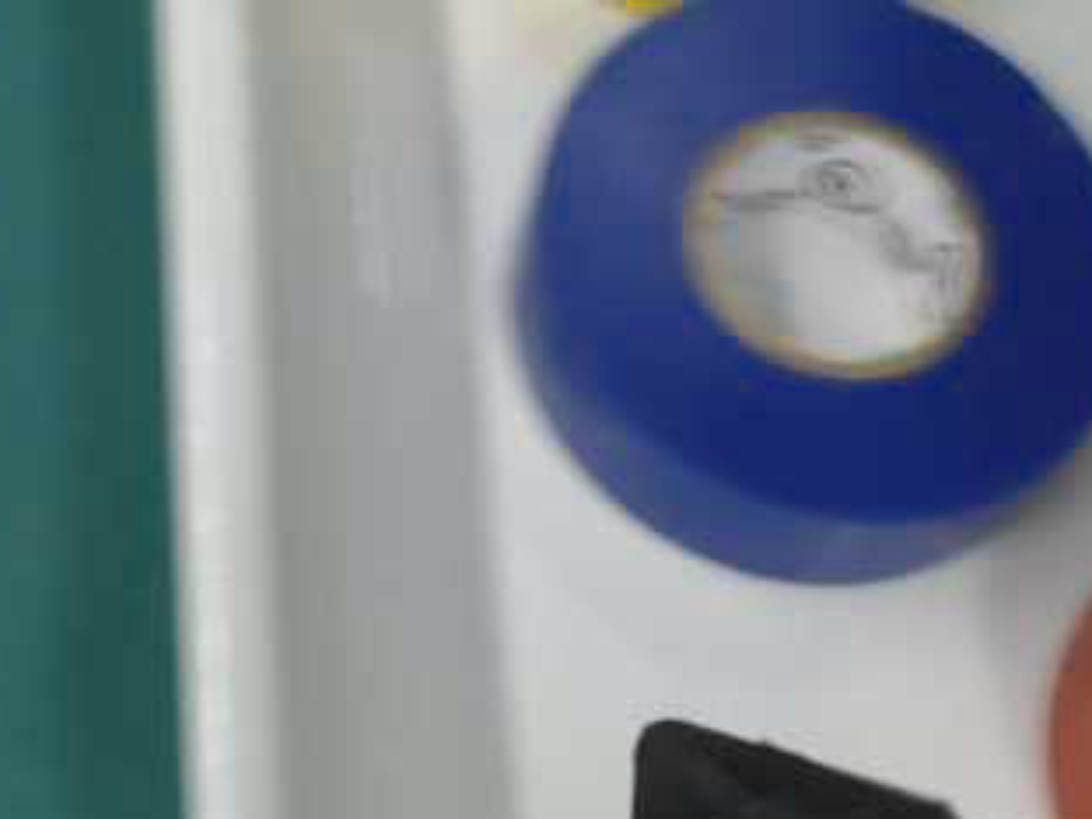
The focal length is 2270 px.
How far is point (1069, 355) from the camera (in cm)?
27.0
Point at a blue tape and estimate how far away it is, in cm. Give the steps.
Pixel: (768, 463)
Endpoints: (598, 66), (1024, 492)
Size in the image = √((1024 − 598)² + (492 − 66)²) = 602 px
Actual size ≈ 7.2 cm
Distance = focal length × actual size ÷ size in the image = 2270 × 7.2 ÷ 602 = 27.1 cm
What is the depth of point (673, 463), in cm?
26.2
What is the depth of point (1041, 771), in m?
0.273
